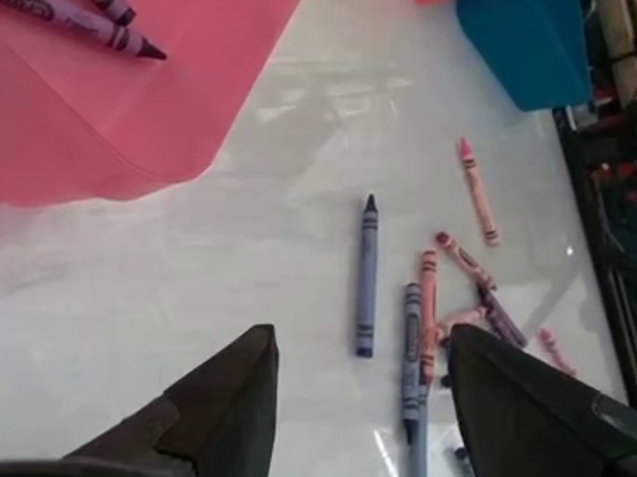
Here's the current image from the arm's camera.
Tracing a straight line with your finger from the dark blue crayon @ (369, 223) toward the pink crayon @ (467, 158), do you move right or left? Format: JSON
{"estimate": "right"}
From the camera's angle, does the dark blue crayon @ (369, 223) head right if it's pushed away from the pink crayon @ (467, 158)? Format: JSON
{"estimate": "no"}
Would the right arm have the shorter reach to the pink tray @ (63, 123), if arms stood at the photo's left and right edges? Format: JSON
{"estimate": "no"}
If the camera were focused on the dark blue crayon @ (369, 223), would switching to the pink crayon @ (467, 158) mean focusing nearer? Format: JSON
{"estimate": "no"}
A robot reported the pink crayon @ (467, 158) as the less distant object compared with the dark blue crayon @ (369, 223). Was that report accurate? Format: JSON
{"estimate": "no"}
